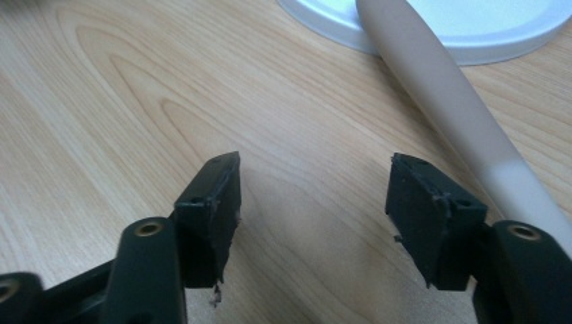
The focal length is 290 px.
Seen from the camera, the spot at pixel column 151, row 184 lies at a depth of 0.12 m.
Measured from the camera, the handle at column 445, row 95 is 0.12 m away.
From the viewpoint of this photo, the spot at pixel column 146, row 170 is 0.12 m away.
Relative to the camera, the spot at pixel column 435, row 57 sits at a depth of 0.13 m.
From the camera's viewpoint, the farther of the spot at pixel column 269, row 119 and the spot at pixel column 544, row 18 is the spot at pixel column 544, row 18.
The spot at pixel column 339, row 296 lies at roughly 0.10 m from the camera.
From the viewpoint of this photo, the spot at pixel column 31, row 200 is 0.11 m away.
